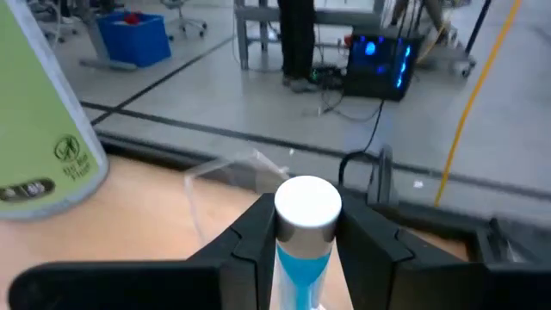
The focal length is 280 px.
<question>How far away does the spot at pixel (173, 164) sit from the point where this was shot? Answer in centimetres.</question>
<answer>Depth: 30.1 cm.</answer>
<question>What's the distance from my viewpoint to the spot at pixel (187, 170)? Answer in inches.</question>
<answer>I'd say 11.6 in.</answer>
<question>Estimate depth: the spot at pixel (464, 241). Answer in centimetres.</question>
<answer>Maybe 22.6 cm.</answer>
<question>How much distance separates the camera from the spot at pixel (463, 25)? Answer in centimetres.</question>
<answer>It's about 300.7 cm away.</answer>
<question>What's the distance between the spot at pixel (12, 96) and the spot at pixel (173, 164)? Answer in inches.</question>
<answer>Roughly 5.5 in.</answer>
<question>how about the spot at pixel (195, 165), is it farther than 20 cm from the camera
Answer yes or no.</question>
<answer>Yes.</answer>
